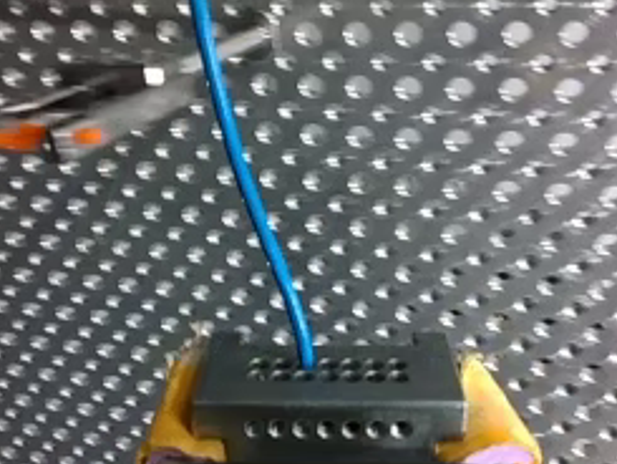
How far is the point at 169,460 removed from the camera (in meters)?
0.110

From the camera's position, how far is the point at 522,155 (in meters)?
0.300

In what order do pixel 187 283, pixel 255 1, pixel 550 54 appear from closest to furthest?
1. pixel 550 54
2. pixel 255 1
3. pixel 187 283

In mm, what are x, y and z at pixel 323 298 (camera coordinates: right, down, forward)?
(7, 31, 352)

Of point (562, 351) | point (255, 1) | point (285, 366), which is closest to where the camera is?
point (285, 366)

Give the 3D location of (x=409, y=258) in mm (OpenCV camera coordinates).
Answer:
(44, 12, 330)

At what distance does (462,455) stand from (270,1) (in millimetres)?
235

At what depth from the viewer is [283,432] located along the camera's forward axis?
4.38 inches

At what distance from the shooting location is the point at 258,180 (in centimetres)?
33.7

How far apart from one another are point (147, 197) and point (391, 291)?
0.121 meters

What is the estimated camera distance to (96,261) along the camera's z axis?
0.378m

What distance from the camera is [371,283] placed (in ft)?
1.115

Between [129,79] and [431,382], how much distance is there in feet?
0.400

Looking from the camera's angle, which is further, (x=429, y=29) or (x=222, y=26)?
(x=222, y=26)

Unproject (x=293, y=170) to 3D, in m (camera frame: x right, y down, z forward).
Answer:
(-0.007, -0.027, 0.330)

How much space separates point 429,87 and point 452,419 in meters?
0.210

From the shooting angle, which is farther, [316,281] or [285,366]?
[316,281]

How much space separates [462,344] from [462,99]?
4.32 inches

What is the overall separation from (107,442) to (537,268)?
0.848 ft

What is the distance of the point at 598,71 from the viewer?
0.282m

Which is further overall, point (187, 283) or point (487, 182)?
point (187, 283)

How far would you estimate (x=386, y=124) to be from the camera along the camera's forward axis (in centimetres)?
31.1

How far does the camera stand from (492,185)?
0.308 meters
